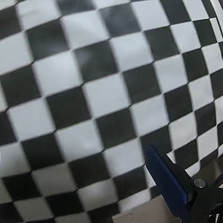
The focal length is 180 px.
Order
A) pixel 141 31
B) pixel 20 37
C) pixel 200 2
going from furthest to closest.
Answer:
pixel 200 2 > pixel 141 31 > pixel 20 37

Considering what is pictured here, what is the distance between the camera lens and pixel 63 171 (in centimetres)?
21.1

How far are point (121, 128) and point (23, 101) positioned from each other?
0.124 m

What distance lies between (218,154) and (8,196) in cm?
35.2

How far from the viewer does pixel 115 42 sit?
0.206 m

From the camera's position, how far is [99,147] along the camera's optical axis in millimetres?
218

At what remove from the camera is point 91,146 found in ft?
0.705

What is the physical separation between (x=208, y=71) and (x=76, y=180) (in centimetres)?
25.4

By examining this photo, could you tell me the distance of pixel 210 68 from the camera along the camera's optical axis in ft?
0.815

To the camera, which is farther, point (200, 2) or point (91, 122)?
point (200, 2)

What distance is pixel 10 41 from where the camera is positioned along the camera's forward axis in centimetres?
17.3

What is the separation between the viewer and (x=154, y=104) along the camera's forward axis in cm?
22.9

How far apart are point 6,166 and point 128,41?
0.742 feet

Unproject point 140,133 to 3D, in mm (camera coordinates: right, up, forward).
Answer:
(39, -29, 230)

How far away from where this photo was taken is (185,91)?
240 mm

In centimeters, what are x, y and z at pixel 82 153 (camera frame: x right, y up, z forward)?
(-3.5, -5.3, 21.3)

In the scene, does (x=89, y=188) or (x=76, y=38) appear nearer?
(x=76, y=38)
